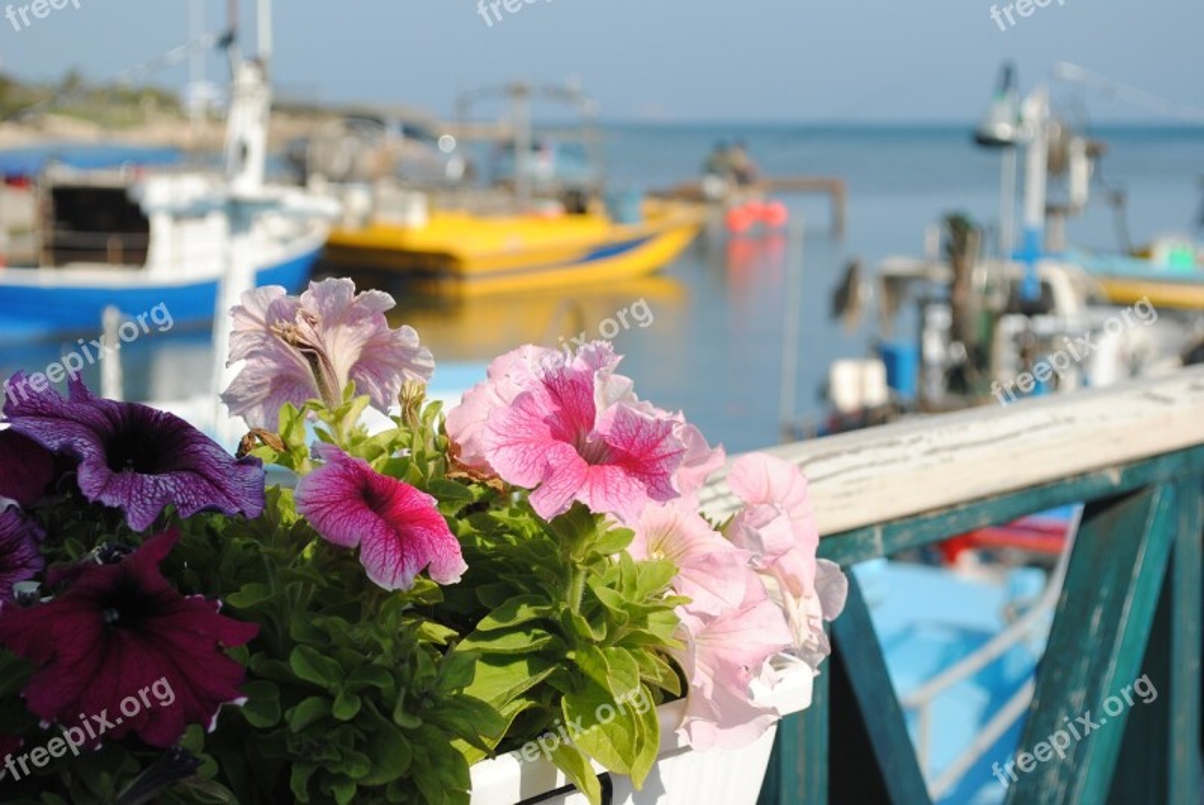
Estimate how far the green leaf at 614,729 lies from the light pink petunia bloom at 318,349 in the physical scene. (in centimetres) Leave out the unit.
18.1
Estimate how far from the lens the green leaf at 614,729 is. (in centimetres) Leave out the unit.
86.6
Estimate the distance from the camera to the light pink petunia bloom at 318,349. (in centimetres) Leave out the unit.
88.1
I'd like to know which is nearer the camera: the surface at 363,685 or the surface at 1048,488.
surface at 363,685
Guess how far the surface at 386,364 is from the lens. (in centimetres) Leave out the unit.
88.9
Let me check the distance from the surface at 125,450 to the surface at 386,364. (in centimetres) Leave out the unit.
10.3
i need the depth for the surface at 125,450
(in centimetres) Leave out the unit.
86.5
